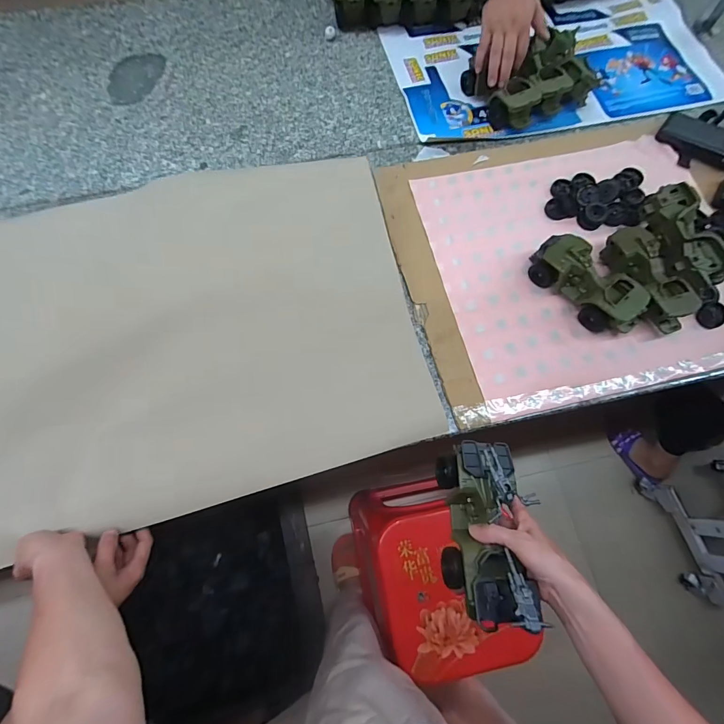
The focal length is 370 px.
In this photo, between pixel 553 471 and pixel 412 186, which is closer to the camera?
pixel 412 186

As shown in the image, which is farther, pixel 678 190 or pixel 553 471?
pixel 553 471

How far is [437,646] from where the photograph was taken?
2.272ft

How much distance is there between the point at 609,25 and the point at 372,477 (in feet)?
4.913

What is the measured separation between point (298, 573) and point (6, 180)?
1053 mm

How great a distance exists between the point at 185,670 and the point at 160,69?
1343 mm

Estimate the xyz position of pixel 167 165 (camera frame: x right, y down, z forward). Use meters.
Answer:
(-0.394, -0.397, 0.758)

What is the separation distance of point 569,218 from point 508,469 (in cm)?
50.6

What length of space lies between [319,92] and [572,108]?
0.538 metres

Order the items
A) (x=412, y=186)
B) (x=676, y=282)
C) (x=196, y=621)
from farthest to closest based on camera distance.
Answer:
1. (x=196, y=621)
2. (x=412, y=186)
3. (x=676, y=282)

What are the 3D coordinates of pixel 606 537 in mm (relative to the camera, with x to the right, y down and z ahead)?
(766, 551, 1173)

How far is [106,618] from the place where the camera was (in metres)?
0.348

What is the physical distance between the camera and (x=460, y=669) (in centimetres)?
68.4

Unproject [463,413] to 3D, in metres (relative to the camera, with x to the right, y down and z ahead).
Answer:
(0.161, 0.082, 0.596)

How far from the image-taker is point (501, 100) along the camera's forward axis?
73.4 cm

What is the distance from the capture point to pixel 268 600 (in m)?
0.896

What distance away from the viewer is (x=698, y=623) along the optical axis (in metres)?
1.059

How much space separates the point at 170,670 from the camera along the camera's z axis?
0.832 metres

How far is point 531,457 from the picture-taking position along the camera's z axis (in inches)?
50.05

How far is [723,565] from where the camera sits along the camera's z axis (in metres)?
1.021

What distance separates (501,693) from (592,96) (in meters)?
1.652

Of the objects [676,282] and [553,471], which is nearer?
[676,282]

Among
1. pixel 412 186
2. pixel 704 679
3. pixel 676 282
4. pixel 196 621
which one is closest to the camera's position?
pixel 676 282
